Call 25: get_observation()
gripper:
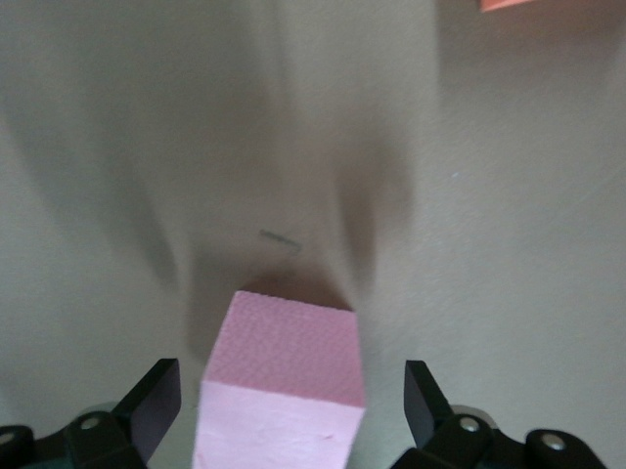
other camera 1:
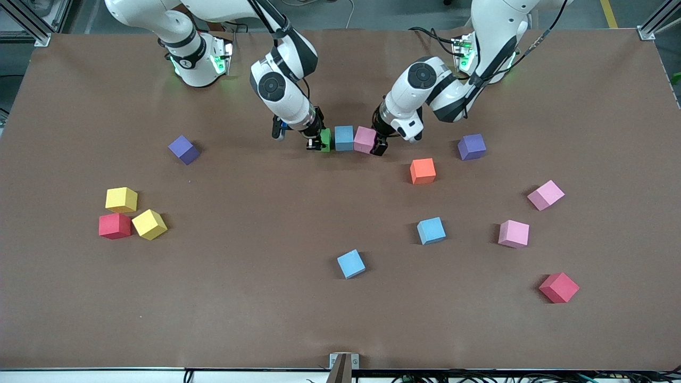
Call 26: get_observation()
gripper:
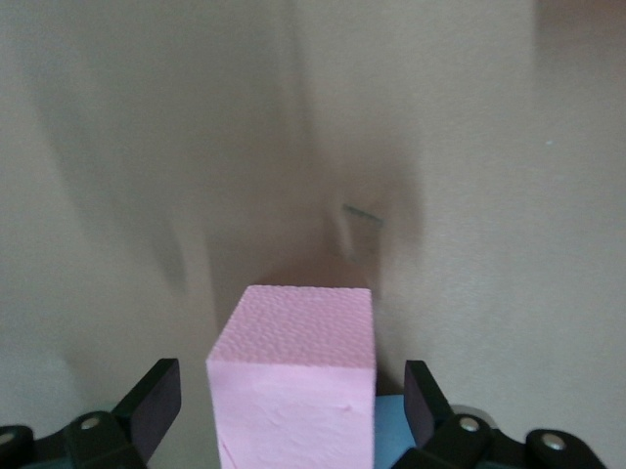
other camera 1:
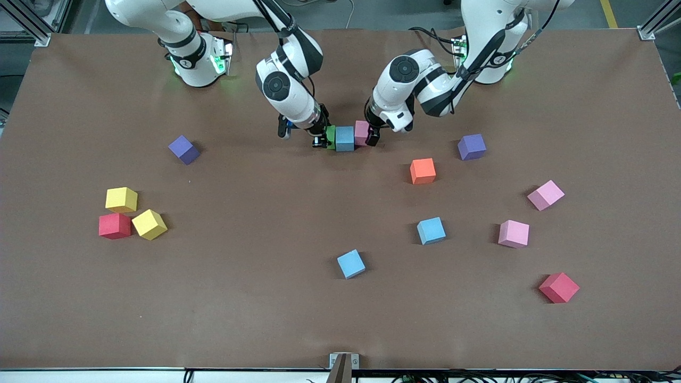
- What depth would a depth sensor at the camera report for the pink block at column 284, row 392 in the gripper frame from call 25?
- 130 mm
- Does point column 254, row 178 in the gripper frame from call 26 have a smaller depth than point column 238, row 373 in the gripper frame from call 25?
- No
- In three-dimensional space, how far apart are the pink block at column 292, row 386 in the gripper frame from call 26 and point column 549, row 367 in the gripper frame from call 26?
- 138 mm
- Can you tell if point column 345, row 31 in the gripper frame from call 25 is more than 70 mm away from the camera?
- Yes
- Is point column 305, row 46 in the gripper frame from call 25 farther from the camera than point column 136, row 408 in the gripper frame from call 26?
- Yes
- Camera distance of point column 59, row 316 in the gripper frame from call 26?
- 203 mm
